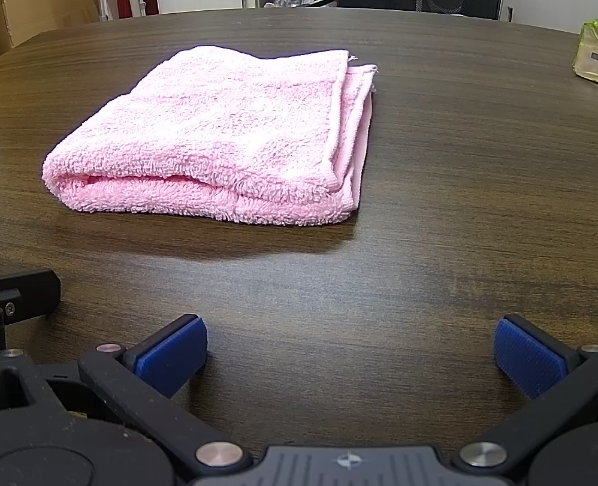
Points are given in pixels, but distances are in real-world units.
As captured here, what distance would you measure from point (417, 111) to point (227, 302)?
0.190m

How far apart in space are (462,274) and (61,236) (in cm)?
19.8

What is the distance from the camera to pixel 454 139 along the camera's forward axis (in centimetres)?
25.5

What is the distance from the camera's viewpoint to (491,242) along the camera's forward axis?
18.8cm

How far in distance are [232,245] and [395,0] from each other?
1.071 m

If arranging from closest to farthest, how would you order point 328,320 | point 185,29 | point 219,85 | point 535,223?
point 328,320, point 535,223, point 219,85, point 185,29

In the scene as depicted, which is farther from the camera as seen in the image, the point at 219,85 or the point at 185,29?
the point at 185,29

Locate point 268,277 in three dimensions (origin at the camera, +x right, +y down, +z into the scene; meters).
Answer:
(-0.012, 0.014, 0.183)

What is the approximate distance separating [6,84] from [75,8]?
54.68 inches

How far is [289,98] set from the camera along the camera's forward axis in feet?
0.825

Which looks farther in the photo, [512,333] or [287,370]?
[287,370]

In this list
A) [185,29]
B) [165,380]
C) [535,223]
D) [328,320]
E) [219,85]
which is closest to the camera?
[165,380]

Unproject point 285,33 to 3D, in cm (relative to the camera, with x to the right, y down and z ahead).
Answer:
(-1.9, -22.3, 44.2)

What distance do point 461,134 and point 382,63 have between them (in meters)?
0.136

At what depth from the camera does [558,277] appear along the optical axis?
0.168 metres

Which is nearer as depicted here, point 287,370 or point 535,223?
point 287,370

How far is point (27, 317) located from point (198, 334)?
78mm

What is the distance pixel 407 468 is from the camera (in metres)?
0.055

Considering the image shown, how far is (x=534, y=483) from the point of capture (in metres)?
0.047

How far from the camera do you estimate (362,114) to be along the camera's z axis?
26.4cm

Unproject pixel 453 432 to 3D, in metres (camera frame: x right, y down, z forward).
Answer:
(0.047, 0.061, 0.126)

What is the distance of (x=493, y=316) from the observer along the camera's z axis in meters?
0.158

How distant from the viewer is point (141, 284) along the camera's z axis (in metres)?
0.185
